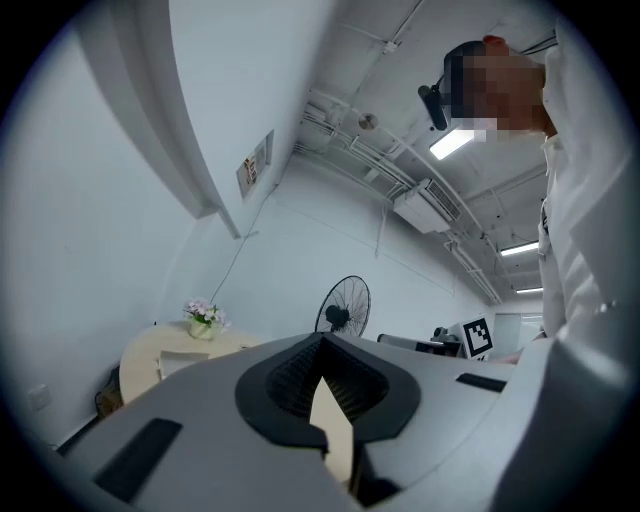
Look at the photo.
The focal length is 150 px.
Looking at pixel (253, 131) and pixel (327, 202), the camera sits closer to pixel (253, 131).
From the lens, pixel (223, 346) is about 1.9ft away.
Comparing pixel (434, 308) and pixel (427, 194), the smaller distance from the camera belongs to pixel (427, 194).
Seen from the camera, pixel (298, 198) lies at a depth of 6.3ft.
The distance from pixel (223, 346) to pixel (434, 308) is 11.0ft.
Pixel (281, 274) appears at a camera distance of 5.5ft.
